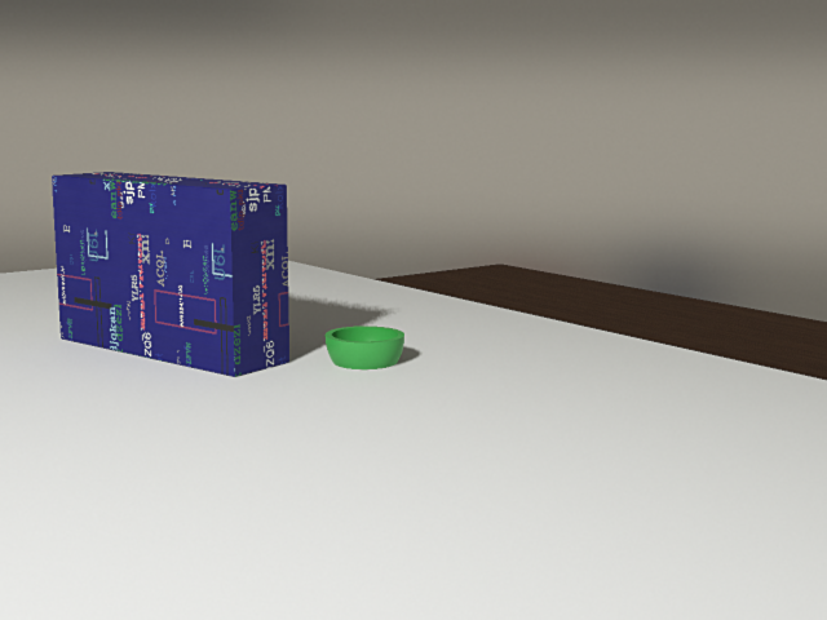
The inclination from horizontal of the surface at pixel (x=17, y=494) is 0 deg.
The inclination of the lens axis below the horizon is 11 deg.
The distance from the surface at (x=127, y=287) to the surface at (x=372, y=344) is 19.2 centimeters.
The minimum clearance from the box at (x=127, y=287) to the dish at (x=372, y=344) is 2.6 centimeters.
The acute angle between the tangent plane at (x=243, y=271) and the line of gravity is 0 deg.
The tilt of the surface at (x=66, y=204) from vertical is 0 deg.
